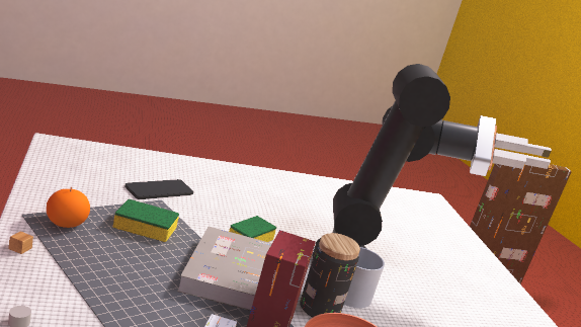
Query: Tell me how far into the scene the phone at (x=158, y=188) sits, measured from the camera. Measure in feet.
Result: 5
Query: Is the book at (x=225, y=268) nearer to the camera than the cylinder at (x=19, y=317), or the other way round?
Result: cylinder
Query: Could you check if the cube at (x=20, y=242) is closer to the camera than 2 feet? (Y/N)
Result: N.
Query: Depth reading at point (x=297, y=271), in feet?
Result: 3
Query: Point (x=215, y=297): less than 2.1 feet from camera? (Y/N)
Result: N.
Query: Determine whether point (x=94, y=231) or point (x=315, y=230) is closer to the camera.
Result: point (x=94, y=231)
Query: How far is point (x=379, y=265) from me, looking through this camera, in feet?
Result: 4
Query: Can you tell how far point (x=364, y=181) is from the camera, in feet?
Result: 4
